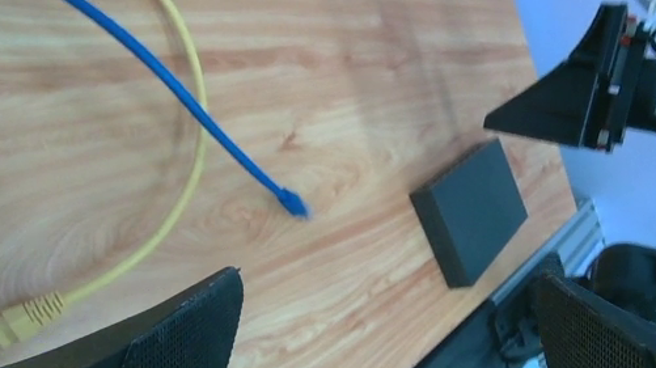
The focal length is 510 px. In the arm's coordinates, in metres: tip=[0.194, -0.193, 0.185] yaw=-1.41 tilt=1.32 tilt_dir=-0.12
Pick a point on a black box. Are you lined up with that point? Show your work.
Black box: pixel (470, 210)
Where the gripper would land if lowered vertically: (134, 323)
Offset right in the picture ≈ 0.287 m
Offset up in the picture ≈ 0.133 m
Picture right, in the arm's axes = (cos(yaw), sin(yaw)) = (cos(-1.41), sin(-1.41)) = (0.160, -0.987)
Picture up, in the arm's axes = (-sin(yaw), cos(yaw)) = (0.987, 0.160)
Move = offset right × picture right + offset up × picture up = 0.287 × (0.160, -0.987) + 0.133 × (0.987, 0.160) = (0.177, -0.262) m
New position = tip + move = (0.194, -0.193) + (0.177, -0.262) = (0.371, -0.455) m
Distance to move = √(0.177² + (-0.262)²) = 0.316 m
Lined up (within 0.02 m)? 0.316 ≥ 0.02, so no
